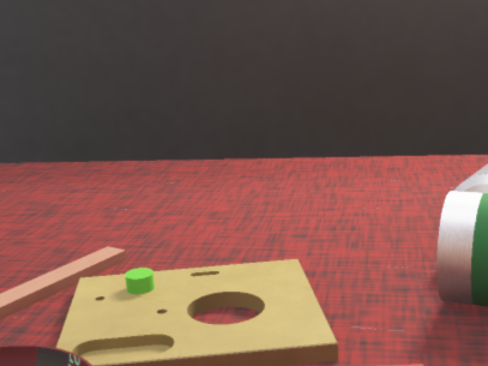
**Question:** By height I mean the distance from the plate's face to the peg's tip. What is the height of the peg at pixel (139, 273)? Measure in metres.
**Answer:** 0.008 m

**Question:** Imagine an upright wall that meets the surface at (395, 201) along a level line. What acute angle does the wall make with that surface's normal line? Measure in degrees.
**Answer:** 0 degrees

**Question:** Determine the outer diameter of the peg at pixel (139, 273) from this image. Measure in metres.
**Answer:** 0.015 m

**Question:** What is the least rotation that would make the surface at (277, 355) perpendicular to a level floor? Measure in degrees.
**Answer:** 1 degree

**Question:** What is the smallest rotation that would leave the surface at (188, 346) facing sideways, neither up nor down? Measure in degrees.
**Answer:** 90 degrees

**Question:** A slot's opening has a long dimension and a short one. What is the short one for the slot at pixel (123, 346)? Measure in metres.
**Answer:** 0.019 m

